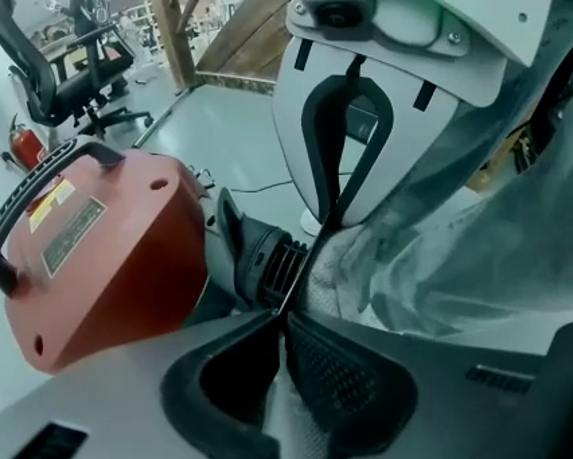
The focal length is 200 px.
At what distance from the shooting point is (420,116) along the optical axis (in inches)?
3.23

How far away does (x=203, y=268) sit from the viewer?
0.147 metres

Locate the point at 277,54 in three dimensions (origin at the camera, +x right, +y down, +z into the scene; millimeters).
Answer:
(-47, -1056, 979)

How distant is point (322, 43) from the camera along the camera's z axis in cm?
8.3

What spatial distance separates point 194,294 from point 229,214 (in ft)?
0.213

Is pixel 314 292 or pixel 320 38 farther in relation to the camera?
pixel 314 292

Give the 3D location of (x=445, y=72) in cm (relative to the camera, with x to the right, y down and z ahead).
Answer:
(7.5, -7.1, 6.4)

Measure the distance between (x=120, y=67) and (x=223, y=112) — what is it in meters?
0.675

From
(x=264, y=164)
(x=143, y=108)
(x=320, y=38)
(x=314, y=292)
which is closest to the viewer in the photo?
(x=320, y=38)

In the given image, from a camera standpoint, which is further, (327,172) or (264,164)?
(264,164)

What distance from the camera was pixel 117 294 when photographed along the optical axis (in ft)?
0.286

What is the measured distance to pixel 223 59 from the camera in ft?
3.604

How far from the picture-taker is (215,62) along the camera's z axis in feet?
3.706

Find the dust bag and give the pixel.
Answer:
[370,263]

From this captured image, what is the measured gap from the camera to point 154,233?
105 millimetres

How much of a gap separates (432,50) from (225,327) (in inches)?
6.25

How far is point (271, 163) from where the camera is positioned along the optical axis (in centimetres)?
87.5

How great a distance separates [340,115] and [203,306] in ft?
0.572
